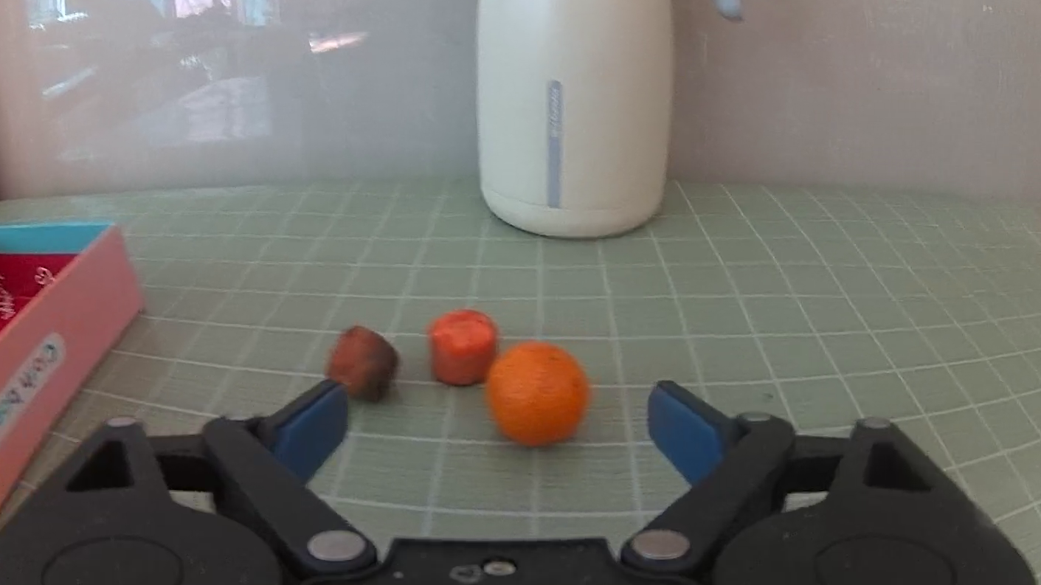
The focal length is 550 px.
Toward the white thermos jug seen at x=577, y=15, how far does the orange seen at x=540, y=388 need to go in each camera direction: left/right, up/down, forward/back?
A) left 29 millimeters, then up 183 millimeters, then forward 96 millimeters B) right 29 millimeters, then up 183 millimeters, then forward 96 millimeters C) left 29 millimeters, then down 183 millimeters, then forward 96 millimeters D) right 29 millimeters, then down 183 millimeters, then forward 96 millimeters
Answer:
B
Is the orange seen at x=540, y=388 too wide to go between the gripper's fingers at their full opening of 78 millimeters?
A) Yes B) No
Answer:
B
